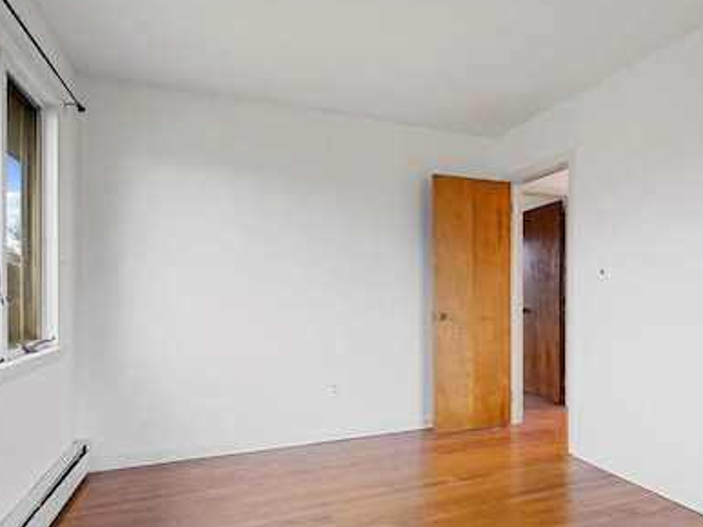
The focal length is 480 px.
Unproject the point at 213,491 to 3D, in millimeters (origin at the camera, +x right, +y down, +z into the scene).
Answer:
(-788, 1338, 2807)

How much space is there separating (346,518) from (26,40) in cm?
271

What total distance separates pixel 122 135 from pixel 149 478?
2.24 m

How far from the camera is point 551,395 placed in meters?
5.04

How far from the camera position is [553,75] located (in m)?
3.06

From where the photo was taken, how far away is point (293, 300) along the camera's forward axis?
3.74 meters

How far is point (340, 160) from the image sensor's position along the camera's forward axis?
3.93 meters

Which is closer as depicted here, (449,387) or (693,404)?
(693,404)

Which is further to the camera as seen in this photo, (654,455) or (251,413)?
(251,413)

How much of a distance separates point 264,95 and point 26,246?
176 cm

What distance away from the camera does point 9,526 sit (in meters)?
2.03

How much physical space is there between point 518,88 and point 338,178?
1486mm

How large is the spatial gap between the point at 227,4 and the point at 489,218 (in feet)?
8.15

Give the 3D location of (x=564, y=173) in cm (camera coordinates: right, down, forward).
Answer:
(223, -92, 486)

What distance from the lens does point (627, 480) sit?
2.64m

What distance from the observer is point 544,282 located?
5.36 metres

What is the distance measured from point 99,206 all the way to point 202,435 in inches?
66.4

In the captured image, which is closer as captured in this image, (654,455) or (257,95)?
(654,455)

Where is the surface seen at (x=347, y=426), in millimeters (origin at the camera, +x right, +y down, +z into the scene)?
(-13, 1311, 3772)

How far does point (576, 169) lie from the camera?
3252 mm

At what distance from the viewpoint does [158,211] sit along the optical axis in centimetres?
352
